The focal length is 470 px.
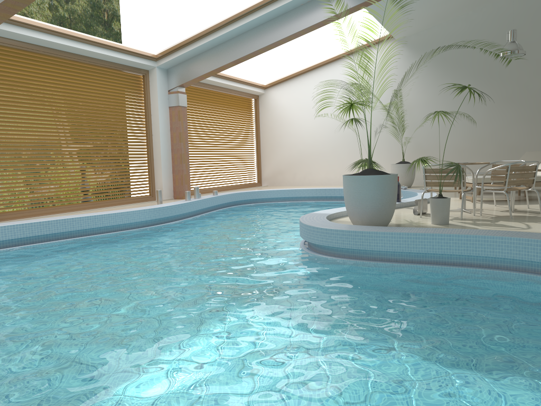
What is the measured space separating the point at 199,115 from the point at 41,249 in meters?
7.31

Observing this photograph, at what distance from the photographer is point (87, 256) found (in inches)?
230

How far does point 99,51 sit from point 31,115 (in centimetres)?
186

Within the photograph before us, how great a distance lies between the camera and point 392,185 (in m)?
5.48

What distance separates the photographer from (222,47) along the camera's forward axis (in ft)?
33.7

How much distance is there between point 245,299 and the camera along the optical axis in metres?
3.79

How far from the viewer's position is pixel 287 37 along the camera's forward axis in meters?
9.59

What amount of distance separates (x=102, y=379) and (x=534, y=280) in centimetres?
355

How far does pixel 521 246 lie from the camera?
169 inches

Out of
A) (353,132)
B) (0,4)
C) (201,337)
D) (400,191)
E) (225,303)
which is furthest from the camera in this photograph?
(353,132)

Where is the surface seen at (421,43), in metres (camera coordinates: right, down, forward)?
(4.21, -4.46, 13.09)

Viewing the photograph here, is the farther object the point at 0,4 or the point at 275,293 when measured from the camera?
the point at 0,4

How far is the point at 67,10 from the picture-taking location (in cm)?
1910

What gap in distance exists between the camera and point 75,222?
7.27 m

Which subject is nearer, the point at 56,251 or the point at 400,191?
the point at 56,251

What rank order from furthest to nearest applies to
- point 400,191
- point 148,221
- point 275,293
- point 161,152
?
point 161,152 → point 148,221 → point 400,191 → point 275,293

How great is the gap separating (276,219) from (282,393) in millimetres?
6604

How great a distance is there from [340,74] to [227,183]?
15.6 feet

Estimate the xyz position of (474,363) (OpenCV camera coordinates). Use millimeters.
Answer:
(1086, 856, 2492)

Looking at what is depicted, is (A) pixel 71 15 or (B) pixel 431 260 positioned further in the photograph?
(A) pixel 71 15

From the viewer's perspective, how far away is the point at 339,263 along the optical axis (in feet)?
16.3

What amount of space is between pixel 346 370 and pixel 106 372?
50.9 inches

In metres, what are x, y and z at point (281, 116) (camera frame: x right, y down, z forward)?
(0.37, -2.82, 15.21)
